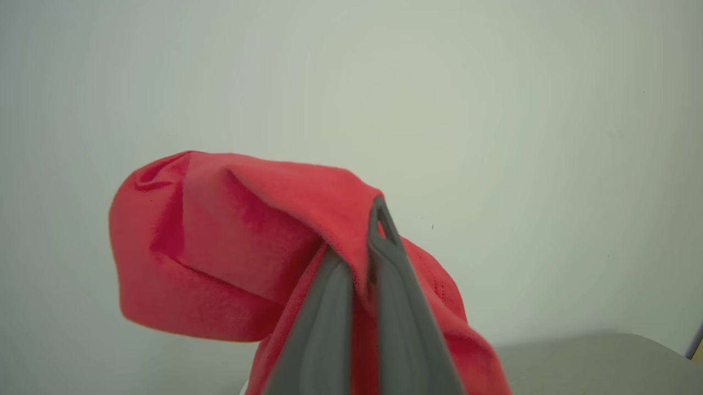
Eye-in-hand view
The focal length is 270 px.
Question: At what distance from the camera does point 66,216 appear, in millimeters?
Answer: about 356 millimeters

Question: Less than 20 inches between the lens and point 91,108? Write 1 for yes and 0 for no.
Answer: 1

